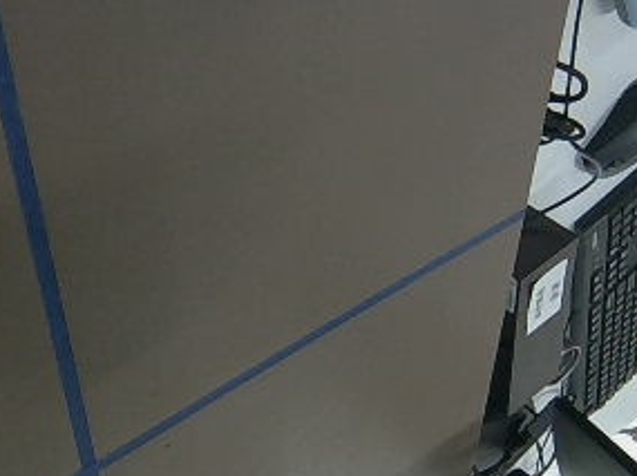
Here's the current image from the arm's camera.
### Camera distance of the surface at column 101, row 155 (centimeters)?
About 50.2cm from the camera.

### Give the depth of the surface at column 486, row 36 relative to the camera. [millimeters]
It's roughly 667mm from the lens.

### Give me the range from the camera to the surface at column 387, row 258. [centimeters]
That's 73.0cm.

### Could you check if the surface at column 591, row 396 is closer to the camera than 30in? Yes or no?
no

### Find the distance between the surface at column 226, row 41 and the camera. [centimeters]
It's roughly 51.8cm from the lens.

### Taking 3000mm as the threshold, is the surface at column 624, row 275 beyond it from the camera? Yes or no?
no

